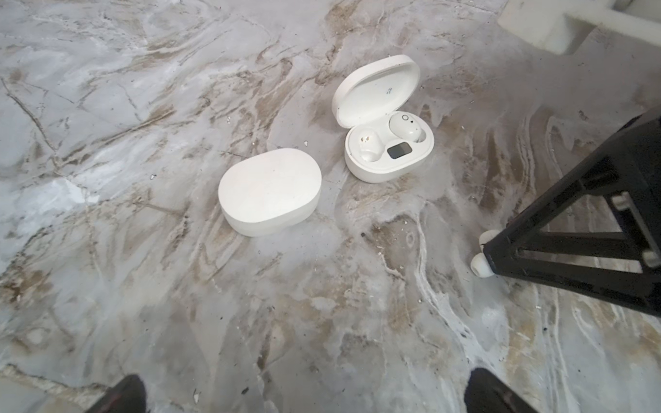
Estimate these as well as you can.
Determine whether the spot at pixel (310, 265) is positioned at a distance of less than 100mm from the camera. Return a boolean.
Answer:
false
Could you estimate how far the spot at pixel (91, 35) is from the camera (millimetres)?
Answer:
Roughly 258mm.
what depth is the spot at pixel (273, 190) at
Report lengths in millimetres.
Answer:
Roughly 177mm.
Less than 200mm from the camera: is that where the spot at pixel (623, 89) is? Return a boolean.
Answer:
false
What is the depth value of the spot at pixel (14, 334) (millimetres)?
Answer:
Close to 151mm.
